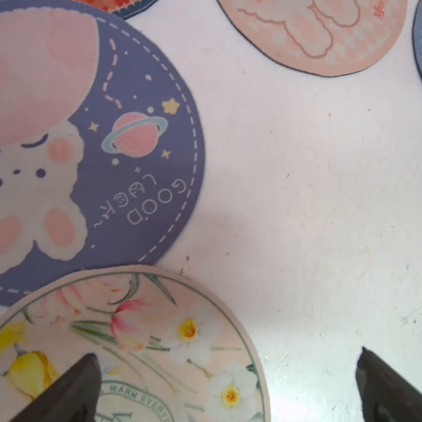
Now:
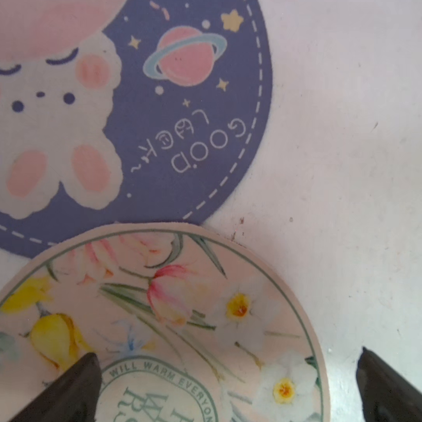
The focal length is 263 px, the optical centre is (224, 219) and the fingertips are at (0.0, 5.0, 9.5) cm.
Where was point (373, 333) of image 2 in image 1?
[300, 339]
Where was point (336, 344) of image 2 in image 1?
[271, 352]
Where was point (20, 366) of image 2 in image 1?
out of view
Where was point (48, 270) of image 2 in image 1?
[24, 315]
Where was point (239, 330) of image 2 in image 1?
[190, 349]
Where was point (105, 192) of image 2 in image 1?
[72, 245]
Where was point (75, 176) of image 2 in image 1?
[46, 234]
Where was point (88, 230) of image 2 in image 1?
[59, 278]
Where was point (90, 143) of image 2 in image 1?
[59, 207]
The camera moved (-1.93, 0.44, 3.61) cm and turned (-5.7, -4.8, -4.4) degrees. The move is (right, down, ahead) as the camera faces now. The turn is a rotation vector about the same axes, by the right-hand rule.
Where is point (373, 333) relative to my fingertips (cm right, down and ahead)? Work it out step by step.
Same point in image 1: (300, 339)
Lens distortion: small
Without the rotation = (300, 339) rotated by (5.7, 4.8, 4.4) degrees = (312, 317)
Parallax in x = 312 - 373 = -61 px
Pixels from centre = 312 - 224 = 88 px
Depth = (focal length * move right - pixels from centre * move ahead) / parallax = (263 * (-1.93) - 88 * 3.61) / (-61) = (-507.59 - 317.68) / (-61) = -825.27 / (-61) = 13.5 cm
Right of the camera ~ 7.6 cm
Down from the camera ~ 5.5 cm
Offset = (right, down, depth) - fingertips = (7.6, 5.5, 13.5) - (0.0, 5.0, 9.5) = (7.6, 0.5, 4.0) cm
Between the fingers? no
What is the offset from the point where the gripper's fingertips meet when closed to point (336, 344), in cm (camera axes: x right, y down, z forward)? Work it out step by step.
Same point in image 1: (271, 352)
Lens distortion: small
Without the rotation = (271, 352) rotated by (5.7, 4.8, 4.4) degrees = (282, 326)
Parallax in x = 282 - 336 = -54 px
Pixels from centre = 282 - 224 = 58 px
Depth = (focal length * move right - pixels from centre * move ahead) / parallax = (263 * (-1.93) - 58 * 3.61) / (-54) = (-507.59 - 209.38) / (-54) = -716.97 / (-54) = 13.3 cm
Right of the camera ~ 5.7 cm
Down from the camera ~ 5.9 cm
Offset = (right, down, depth) - fingertips = (5.7, 5.9, 13.3) - (0.0, 5.0, 9.5) = (5.7, 0.9, 3.8) cm
Between the fingers? no
